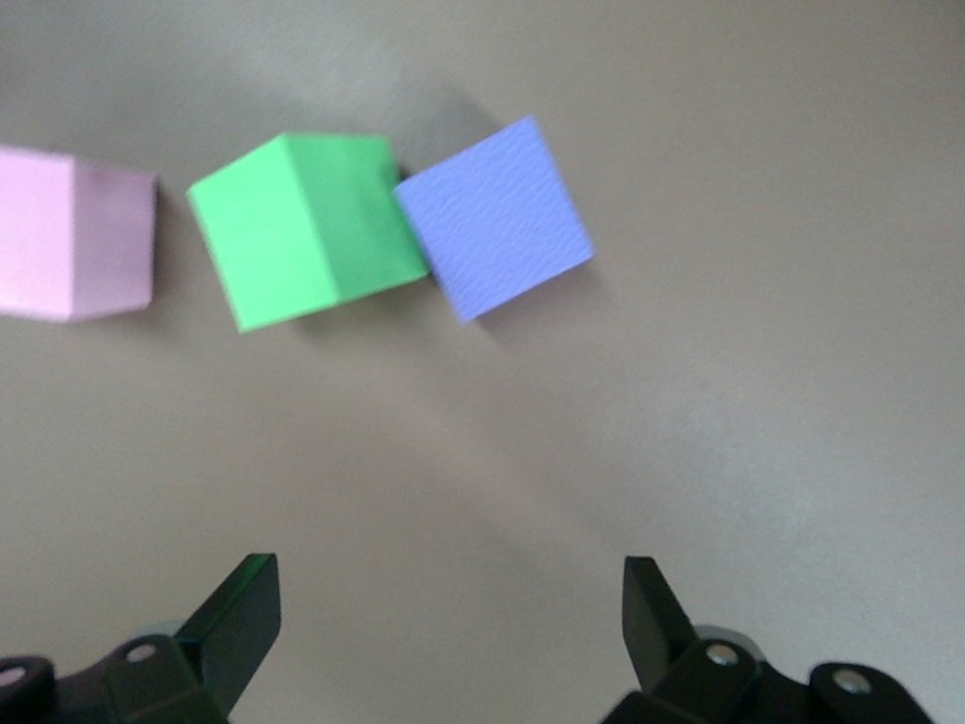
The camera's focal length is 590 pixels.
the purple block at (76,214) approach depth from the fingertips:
0.077 m
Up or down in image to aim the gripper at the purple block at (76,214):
up
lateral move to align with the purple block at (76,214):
0.154 m to the left
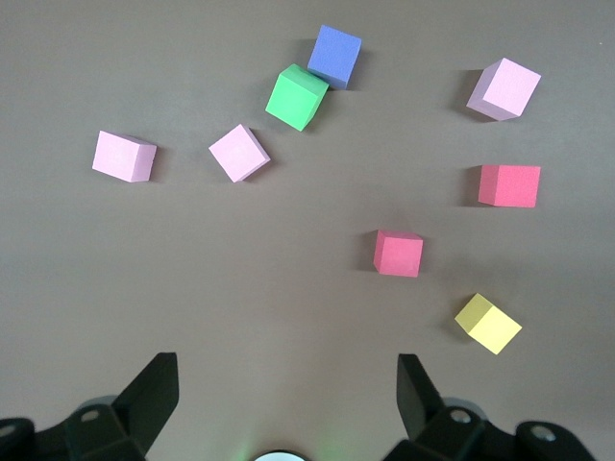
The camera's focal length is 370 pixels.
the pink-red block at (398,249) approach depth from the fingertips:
0.406 m
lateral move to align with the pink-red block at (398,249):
0.143 m to the right
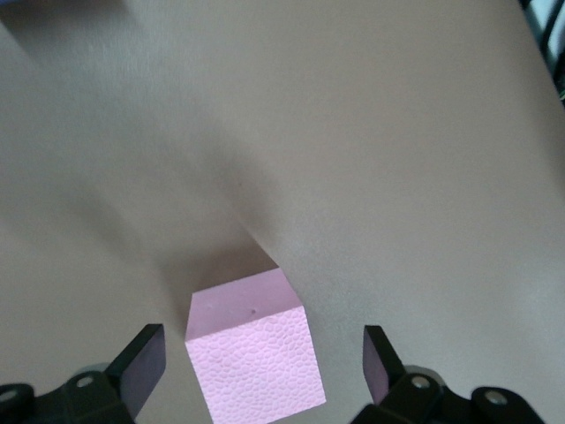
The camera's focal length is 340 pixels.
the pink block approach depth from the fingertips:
0.007 m
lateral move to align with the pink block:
0.007 m to the left
